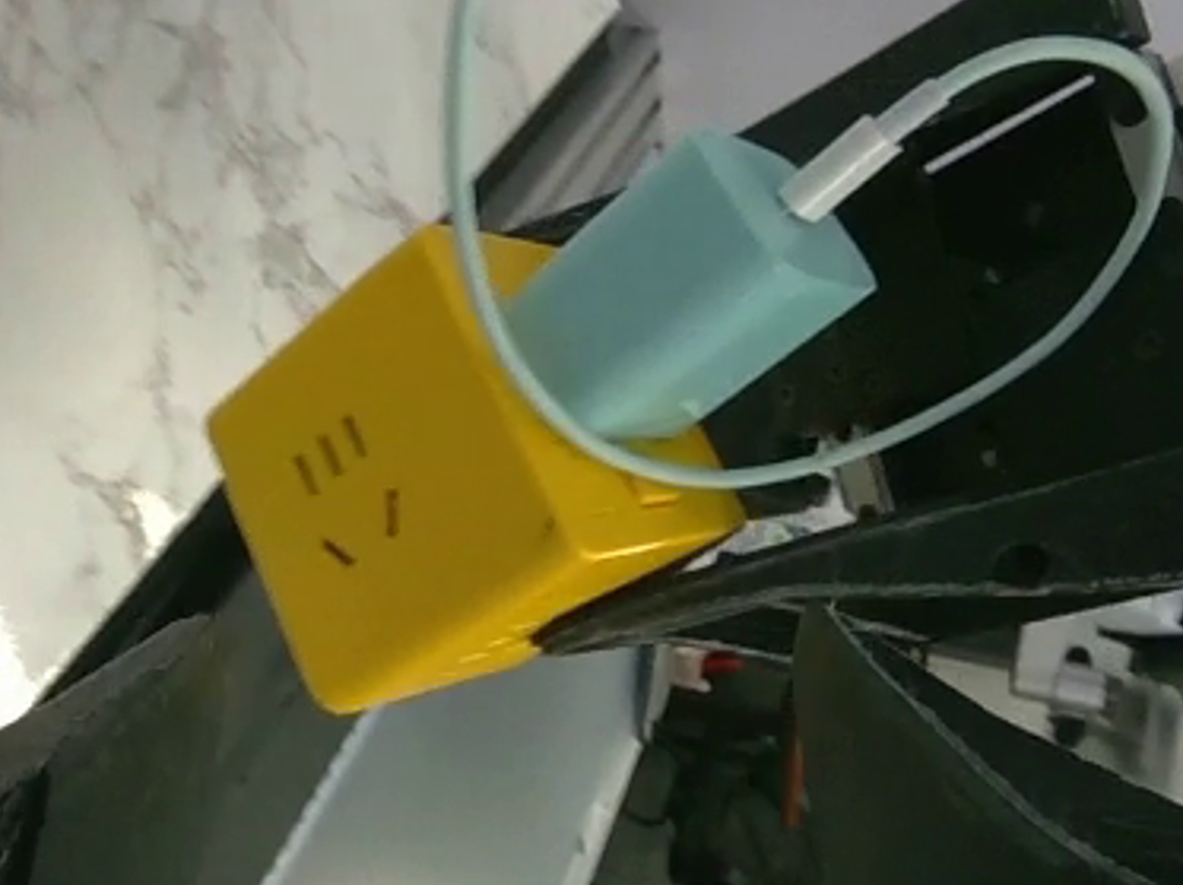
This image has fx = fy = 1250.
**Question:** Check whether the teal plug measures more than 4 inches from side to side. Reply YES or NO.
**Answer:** NO

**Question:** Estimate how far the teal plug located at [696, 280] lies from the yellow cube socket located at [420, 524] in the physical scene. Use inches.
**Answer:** 2.2 inches

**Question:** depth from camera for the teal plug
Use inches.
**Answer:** 7.0 inches

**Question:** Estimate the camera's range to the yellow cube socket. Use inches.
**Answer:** 7.5 inches

